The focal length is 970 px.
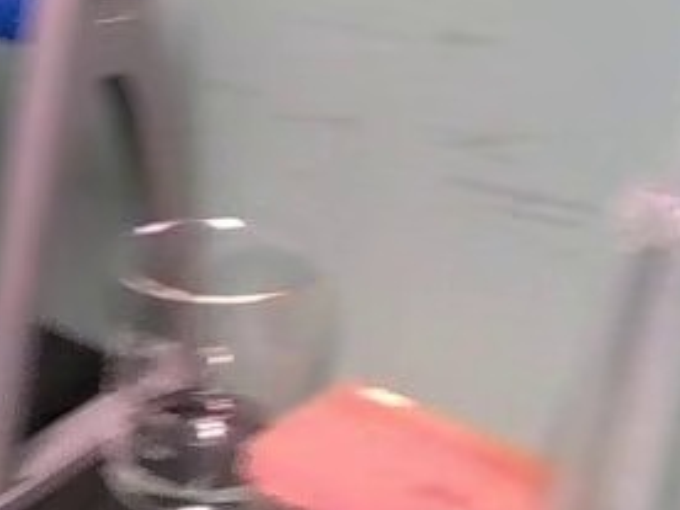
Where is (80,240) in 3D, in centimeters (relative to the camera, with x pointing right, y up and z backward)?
(-15.4, 0.9, -56.2)

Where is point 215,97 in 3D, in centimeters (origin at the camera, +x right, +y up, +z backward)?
(-6.3, 8.0, -48.6)

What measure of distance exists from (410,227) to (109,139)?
0.185m

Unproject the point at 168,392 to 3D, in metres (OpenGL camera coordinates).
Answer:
(-0.074, -0.059, -0.412)

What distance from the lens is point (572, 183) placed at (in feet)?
1.344

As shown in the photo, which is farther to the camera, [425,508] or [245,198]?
[245,198]

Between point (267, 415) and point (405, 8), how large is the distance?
0.186 meters

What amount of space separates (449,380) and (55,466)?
0.188 metres

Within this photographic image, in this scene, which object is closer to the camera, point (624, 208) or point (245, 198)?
point (624, 208)

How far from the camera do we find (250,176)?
0.489 meters

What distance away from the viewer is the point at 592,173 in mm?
404

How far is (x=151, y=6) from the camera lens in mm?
414

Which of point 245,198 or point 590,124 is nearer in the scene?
point 590,124

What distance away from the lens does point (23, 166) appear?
388 mm

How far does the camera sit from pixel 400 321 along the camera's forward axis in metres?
0.468

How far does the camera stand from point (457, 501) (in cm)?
40.0

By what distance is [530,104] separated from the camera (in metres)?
0.408

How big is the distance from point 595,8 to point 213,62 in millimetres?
186

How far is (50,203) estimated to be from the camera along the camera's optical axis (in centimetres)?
39.1

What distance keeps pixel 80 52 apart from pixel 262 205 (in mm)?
139

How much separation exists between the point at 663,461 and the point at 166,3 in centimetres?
31.1
